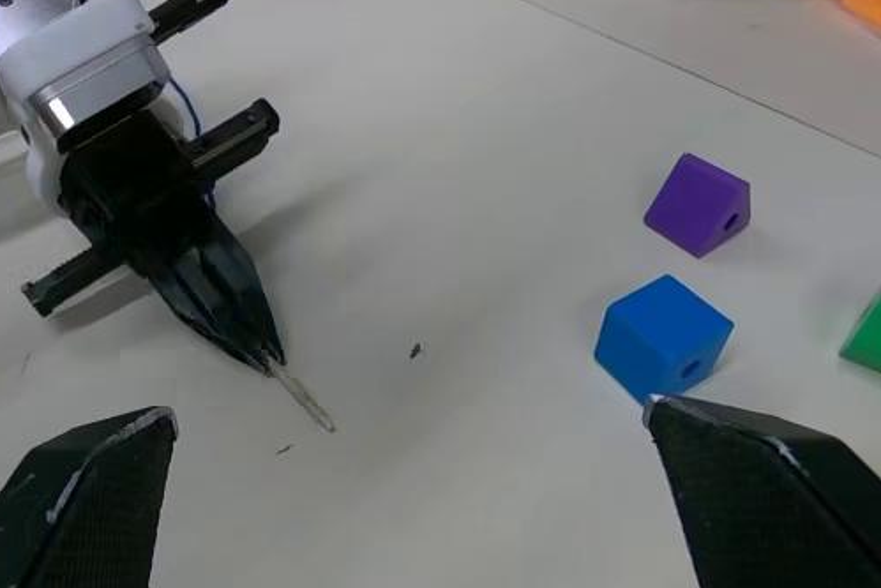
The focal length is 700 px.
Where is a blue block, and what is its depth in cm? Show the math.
Location: (664, 338)
Opposite edges: (618, 381), (701, 299)
Apparent size = sqrt((701 - 618)^2 + (381 - 299)^2) = 117 px
True size: about 3.8 cm
Distance from the camera = focal length * true size / apparent size = 700 * 3.8 / 117 = 22.7 cm
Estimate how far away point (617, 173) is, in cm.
31.9
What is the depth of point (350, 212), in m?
0.32
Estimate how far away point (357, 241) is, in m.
0.30
